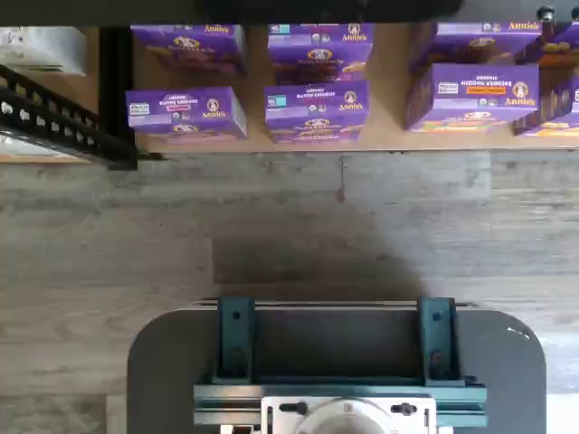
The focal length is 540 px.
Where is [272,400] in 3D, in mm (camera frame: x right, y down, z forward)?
(-27, 189, 594)

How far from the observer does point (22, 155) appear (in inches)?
36.14

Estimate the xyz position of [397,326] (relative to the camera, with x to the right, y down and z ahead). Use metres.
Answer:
(0.122, 0.122, 0.666)

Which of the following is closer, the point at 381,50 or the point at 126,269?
the point at 381,50

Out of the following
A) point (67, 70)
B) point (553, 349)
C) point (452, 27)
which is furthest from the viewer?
point (553, 349)

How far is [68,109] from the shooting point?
0.714 m

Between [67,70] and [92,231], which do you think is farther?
[92,231]

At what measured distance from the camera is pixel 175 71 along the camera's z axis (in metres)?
0.914

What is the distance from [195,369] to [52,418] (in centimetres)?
51.1

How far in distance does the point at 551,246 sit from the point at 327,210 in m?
0.405

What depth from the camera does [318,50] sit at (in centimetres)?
72.7

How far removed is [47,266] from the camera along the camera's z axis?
101.6cm

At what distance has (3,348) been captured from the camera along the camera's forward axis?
1021mm

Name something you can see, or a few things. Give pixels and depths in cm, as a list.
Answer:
- purple boxes [317,111]: 72.0 cm

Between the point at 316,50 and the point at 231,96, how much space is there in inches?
5.06

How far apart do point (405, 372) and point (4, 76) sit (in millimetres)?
556

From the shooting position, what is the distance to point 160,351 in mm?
670

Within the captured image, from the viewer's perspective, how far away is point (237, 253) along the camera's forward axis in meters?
0.999
